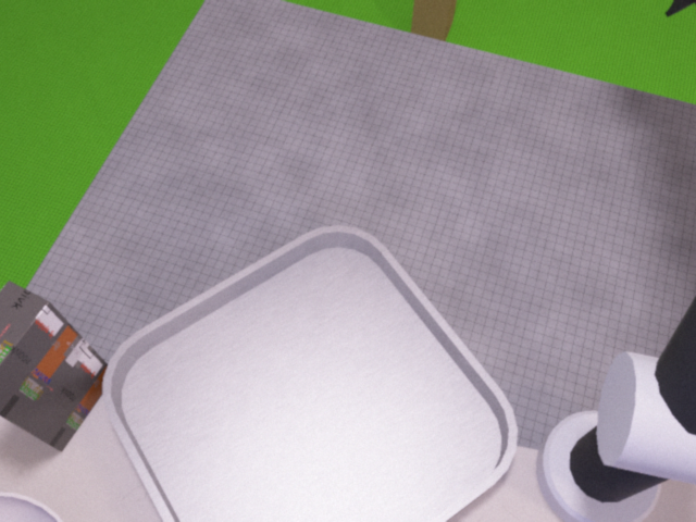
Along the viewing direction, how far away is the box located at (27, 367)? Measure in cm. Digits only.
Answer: 53.7
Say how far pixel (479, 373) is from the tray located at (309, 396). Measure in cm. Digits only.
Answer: 16.3
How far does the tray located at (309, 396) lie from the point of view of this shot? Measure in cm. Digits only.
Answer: 66.8
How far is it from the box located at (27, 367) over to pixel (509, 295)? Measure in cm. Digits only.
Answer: 46.0
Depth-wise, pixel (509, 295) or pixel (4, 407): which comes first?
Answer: pixel (4, 407)
